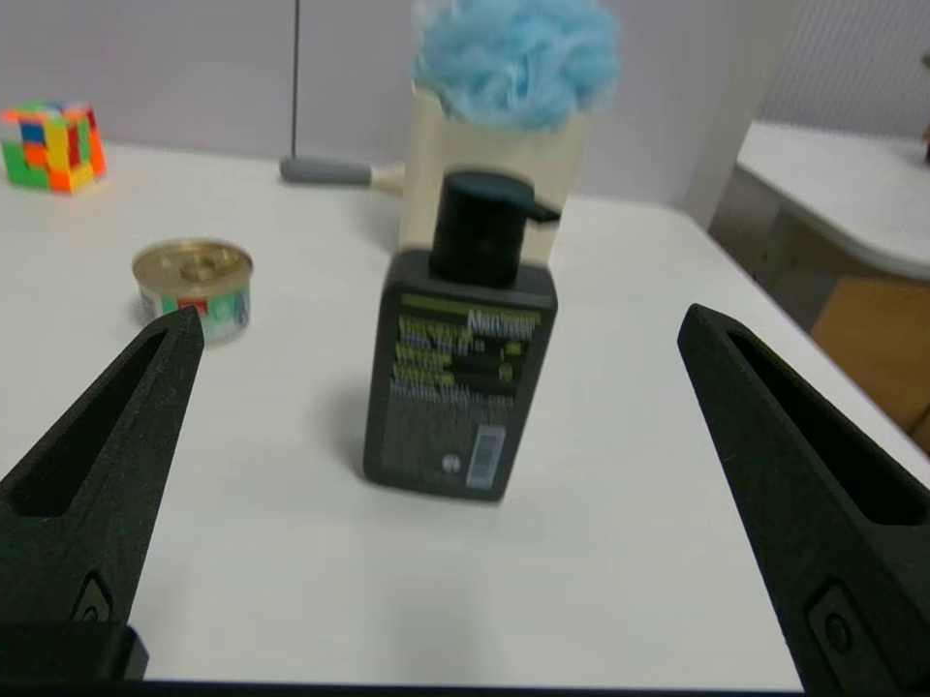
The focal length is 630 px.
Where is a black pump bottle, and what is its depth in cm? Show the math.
Location: (468, 301)
Endpoints: (379, 316), (545, 350)
Span in the image = √((545 - 379)² + (350 - 316)²) = 169 px
Actual span ≈ 6.1 cm
Distance = focal length · actual span / span in the image = 630 · 6.1 / 169 = 22.7 cm
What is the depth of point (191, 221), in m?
0.49
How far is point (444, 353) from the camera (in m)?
0.23
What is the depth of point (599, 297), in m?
0.46
